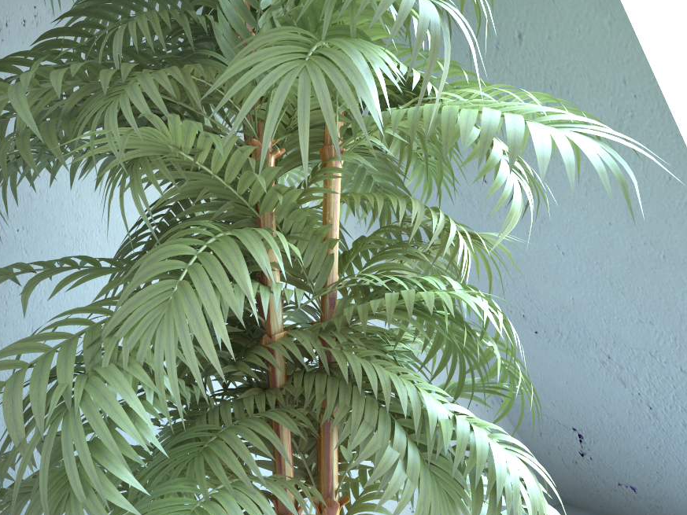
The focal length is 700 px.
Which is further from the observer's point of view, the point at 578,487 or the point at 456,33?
the point at 578,487

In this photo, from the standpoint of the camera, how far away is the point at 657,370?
200cm

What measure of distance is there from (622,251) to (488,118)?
1262 millimetres

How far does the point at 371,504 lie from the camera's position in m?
1.03

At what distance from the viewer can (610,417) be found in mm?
2292

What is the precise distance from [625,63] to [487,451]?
3.34 ft

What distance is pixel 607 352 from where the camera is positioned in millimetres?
2091

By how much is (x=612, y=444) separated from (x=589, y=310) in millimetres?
646

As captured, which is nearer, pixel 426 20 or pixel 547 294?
pixel 426 20

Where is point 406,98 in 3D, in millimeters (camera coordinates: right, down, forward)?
(96, -244, 1082)

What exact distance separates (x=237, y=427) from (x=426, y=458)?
8.8 inches

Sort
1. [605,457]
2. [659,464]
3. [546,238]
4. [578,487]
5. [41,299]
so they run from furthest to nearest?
1. [578,487]
2. [605,457]
3. [659,464]
4. [546,238]
5. [41,299]

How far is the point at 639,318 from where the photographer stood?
1.91 meters

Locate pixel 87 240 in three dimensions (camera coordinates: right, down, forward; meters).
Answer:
(-0.69, -0.05, 1.87)

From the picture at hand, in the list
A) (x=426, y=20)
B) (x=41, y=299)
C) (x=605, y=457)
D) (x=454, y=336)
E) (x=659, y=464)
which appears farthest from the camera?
(x=605, y=457)

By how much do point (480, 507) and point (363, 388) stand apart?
198 millimetres

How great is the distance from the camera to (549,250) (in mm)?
1965

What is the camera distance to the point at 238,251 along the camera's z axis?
76cm

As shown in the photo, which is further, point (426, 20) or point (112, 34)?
point (112, 34)

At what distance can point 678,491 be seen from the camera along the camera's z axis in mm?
2310

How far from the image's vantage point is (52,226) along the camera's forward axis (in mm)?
1820

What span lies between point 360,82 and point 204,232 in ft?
0.93

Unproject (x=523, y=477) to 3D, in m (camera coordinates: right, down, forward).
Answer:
(0.19, 0.23, 0.74)
